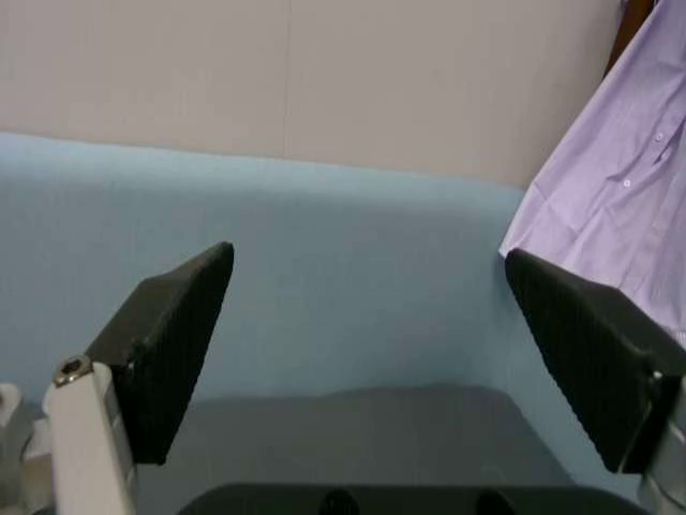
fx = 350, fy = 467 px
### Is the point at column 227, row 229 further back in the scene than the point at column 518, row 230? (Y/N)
N

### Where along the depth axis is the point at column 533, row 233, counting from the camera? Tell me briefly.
About 79.6 cm.

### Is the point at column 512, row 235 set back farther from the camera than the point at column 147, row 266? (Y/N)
Y

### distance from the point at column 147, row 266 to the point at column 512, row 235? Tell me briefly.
I'd say 75.0 cm.

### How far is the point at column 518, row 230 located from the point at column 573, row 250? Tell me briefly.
Close to 13.0 cm.

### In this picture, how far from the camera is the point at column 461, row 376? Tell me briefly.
About 86.6 cm from the camera.

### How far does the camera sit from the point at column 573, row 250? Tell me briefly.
Roughly 77.1 cm.

